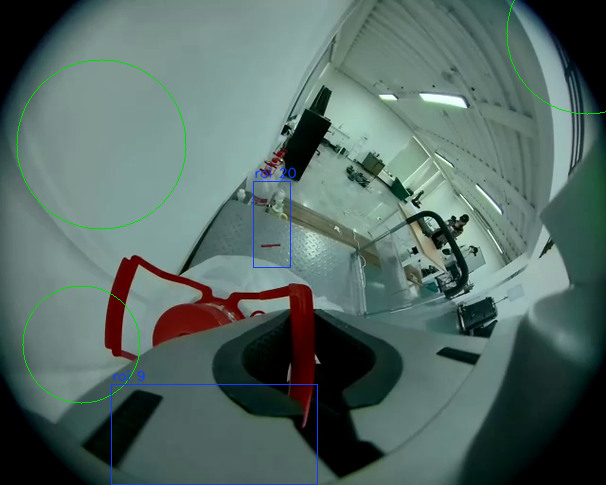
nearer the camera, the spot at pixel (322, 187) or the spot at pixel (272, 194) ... spot at pixel (272, 194)
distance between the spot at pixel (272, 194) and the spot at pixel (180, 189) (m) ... 1.03
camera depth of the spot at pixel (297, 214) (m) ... 1.65
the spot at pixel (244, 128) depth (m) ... 0.62
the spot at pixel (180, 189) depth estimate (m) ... 0.38
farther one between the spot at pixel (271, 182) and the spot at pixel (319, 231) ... spot at pixel (319, 231)
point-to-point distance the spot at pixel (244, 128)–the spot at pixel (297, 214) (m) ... 1.10
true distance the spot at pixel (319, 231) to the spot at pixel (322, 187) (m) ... 1.38
